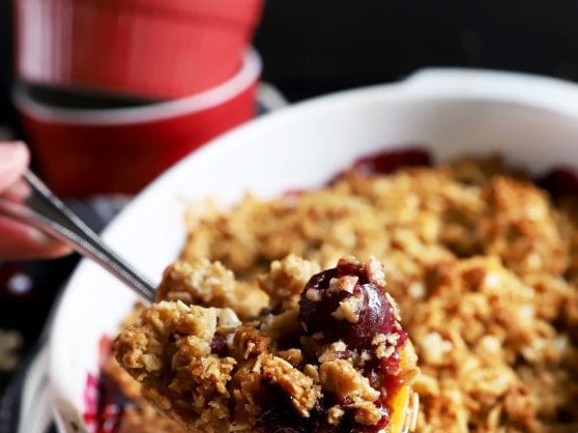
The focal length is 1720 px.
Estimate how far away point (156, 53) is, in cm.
60.7
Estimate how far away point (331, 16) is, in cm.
76.5
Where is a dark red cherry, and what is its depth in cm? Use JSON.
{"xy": [329, 302], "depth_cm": 38.6}
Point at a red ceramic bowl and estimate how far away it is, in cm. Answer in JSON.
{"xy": [127, 24], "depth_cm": 60.4}
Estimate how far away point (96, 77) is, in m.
0.61
